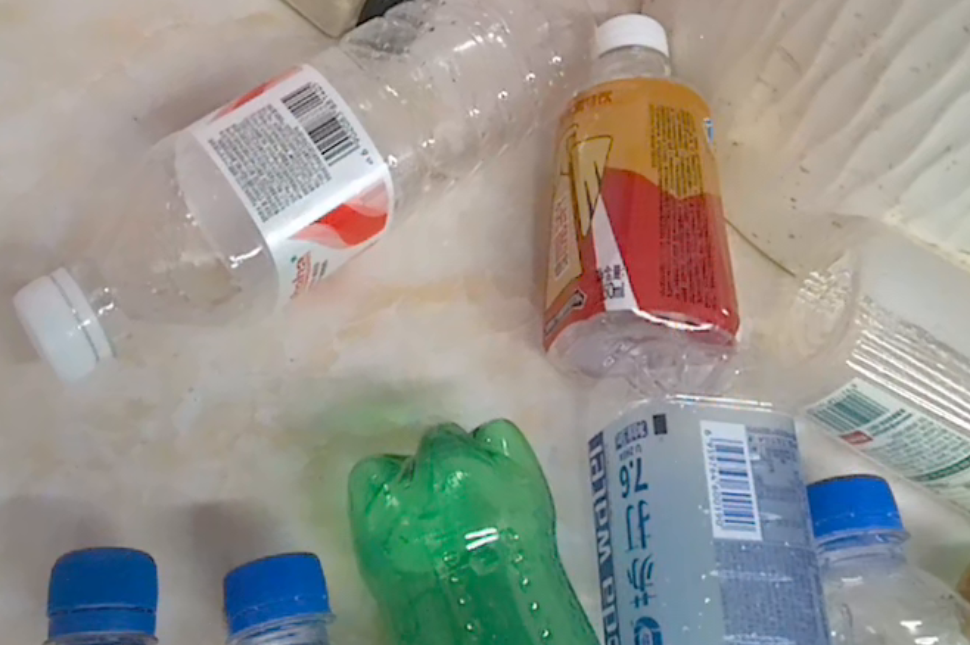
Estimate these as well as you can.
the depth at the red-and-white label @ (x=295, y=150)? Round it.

31 cm.

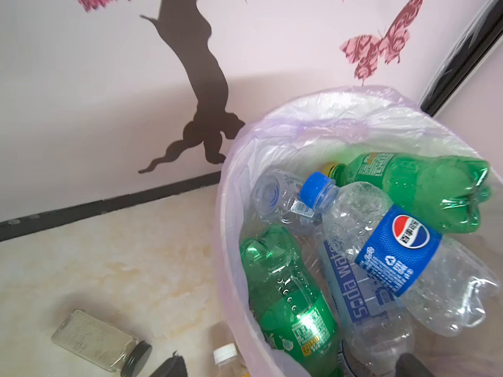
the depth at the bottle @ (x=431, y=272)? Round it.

20 cm.

